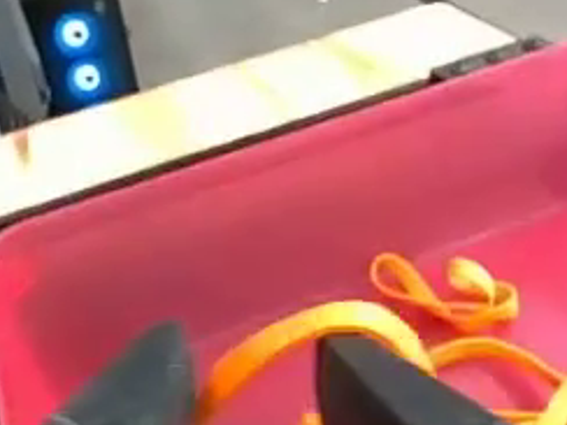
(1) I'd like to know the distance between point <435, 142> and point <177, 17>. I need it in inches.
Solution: My estimate is 103.4 in.
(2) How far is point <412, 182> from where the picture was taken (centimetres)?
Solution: Roughly 27.4 cm.
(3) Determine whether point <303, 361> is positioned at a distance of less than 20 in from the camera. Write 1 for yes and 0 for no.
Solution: 1
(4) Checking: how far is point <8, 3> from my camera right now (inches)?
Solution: It's roughly 50.1 in from the lens.
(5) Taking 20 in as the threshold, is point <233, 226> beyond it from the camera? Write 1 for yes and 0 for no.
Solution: 0
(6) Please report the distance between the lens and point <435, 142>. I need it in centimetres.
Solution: That's 27.0 cm.
